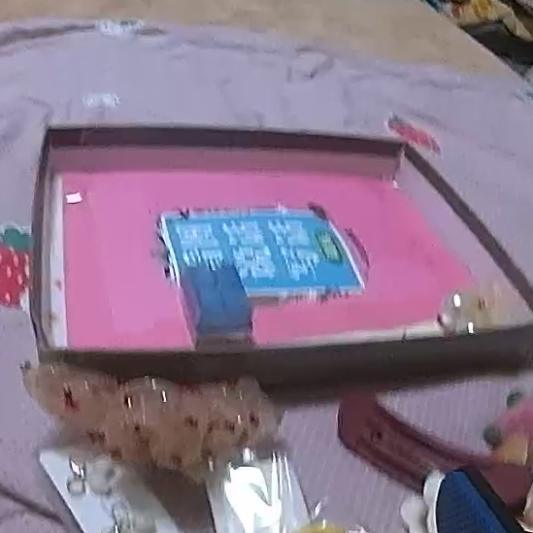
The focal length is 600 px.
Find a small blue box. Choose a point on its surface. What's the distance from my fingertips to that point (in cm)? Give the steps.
Where the fingertips would meet: at (189, 468), depth ≈ 13.1 cm
Small blue box: at (216, 295), depth ≈ 32.1 cm
Ahead = object depth - fingertip depth = 32.1 - 13.1 = 19.0 cm
Right of the fingertips ≈ 1.4 cm
Down from the fingertips ≈ -4.4 cm
Total distance = √(ahead² + right² + down²) = √(19.0² + 1.4² + (-4.4)²) = 19.6 cm
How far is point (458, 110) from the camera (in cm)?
64.2
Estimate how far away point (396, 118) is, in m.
0.585
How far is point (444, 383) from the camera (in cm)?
32.4
